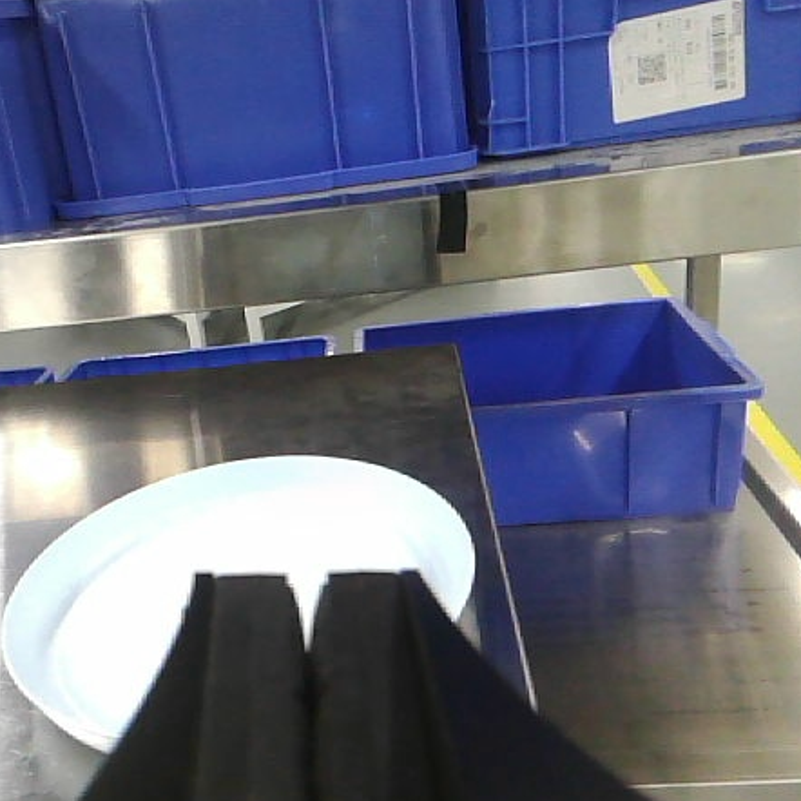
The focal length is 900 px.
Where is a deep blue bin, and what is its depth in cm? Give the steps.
Position in the image: (214, 93)
Edge pixels: (57, 106), (458, 63)
Size in pixels = √((458 - 57)² + (106 - 63)²) = 403 px
Real size ≈ 32.7 cm
Depth = focal length × real size / size in pixels = 900 × 32.7 / 403 = 73.0 cm
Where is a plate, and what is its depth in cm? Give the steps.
Position in the image: (93, 617)
Edge pixels: (5, 663), (443, 499)
Size in pixels = √((443 - 5)² + (663 - 499)²) = 468 px
Real size ≈ 18.2 cm
Depth = focal length × real size / size in pixels = 900 × 18.2 / 468 = 35.0 cm
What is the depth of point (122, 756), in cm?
8.4
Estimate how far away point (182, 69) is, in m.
0.72
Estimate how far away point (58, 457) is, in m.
0.52
